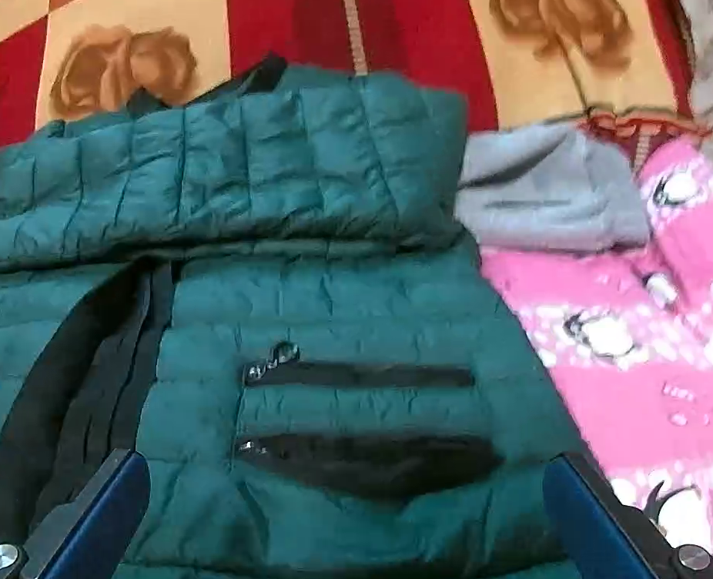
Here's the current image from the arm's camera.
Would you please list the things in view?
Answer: Green puffer jacket, folded grey cloth, pink patterned fabric, floral bedspread, gripper fingers.
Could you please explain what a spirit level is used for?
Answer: A spirit level is used to check whether a surface is perfectly horizontal or vertical.
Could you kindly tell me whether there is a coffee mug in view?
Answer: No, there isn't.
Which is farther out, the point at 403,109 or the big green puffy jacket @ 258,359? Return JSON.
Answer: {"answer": "point at 403,109"}
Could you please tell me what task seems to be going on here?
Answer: A gripper seems to be folding clothing laid out on a patterned bedspread.
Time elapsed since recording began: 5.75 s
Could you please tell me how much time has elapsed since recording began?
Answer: 5.75 s
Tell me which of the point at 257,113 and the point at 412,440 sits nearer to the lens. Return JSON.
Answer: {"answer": "point at 412,440"}
